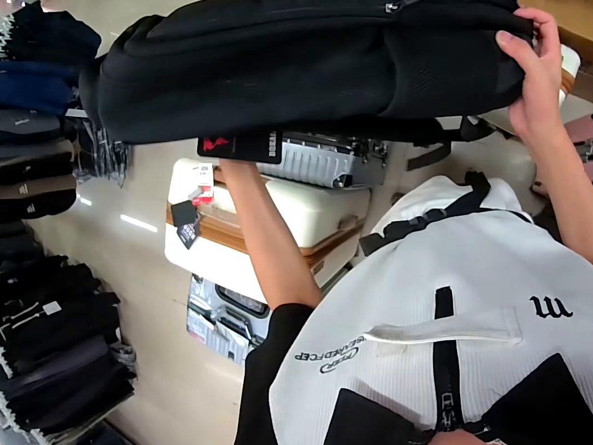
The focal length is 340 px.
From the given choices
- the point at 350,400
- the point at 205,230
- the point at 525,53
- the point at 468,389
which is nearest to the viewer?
the point at 468,389

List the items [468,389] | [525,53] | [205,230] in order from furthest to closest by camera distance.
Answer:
1. [205,230]
2. [525,53]
3. [468,389]

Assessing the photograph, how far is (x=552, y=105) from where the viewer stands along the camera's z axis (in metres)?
0.235

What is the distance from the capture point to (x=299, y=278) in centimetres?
42.6

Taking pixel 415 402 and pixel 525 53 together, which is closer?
pixel 415 402

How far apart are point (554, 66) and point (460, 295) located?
242 millimetres

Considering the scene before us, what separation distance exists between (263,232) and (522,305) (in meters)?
0.302

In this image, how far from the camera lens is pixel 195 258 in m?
1.000

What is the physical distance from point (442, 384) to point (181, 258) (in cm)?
95.2

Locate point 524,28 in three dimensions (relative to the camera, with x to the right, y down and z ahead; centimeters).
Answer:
(21.1, -19.9, 23.8)

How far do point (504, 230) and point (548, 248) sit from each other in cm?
6.2

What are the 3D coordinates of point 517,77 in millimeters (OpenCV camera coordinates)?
(196, -139, 244)

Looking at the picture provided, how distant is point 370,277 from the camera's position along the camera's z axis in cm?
36.8

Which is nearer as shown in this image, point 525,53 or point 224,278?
point 525,53

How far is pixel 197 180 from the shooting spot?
92.8cm

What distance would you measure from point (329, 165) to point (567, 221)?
25.60 inches

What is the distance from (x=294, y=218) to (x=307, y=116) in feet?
1.721

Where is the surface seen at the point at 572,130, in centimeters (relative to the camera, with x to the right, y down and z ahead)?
(83.4, -29.8, 76.3)

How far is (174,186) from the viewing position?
0.982 m

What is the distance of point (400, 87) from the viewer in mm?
248

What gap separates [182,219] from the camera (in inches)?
38.43

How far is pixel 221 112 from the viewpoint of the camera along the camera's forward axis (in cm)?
27.6
